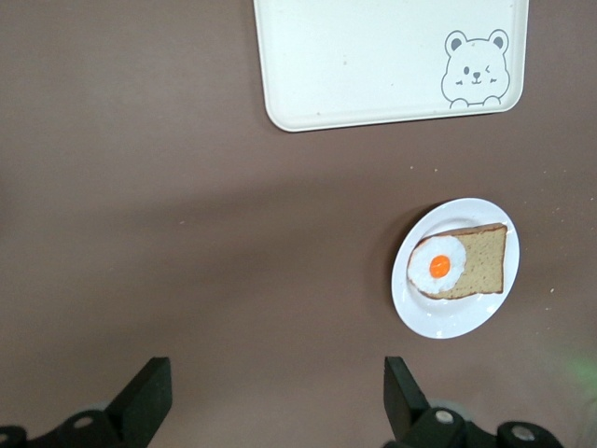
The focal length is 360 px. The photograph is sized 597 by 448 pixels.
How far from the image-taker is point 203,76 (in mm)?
413

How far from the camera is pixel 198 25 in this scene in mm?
399

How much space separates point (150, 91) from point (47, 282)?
0.827ft

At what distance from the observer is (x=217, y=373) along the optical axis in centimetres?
50.7

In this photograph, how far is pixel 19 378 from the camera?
0.436m

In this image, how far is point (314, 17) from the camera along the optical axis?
1.412ft

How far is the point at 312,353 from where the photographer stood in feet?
1.780

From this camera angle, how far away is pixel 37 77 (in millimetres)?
371

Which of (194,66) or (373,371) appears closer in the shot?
(194,66)

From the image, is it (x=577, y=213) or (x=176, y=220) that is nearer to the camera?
(x=176, y=220)

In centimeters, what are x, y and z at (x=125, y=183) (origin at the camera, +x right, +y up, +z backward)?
(-20.5, 5.2, -41.7)

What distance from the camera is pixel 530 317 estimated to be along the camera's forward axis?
654 mm

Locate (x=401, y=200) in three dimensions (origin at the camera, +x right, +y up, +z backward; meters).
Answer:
(0.144, 0.041, -0.523)

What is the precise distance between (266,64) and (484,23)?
31.2 cm

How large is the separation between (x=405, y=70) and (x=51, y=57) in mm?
411

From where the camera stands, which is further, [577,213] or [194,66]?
[577,213]

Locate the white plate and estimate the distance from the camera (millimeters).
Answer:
(443, 318), 571 millimeters

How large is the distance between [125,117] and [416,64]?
0.370 metres
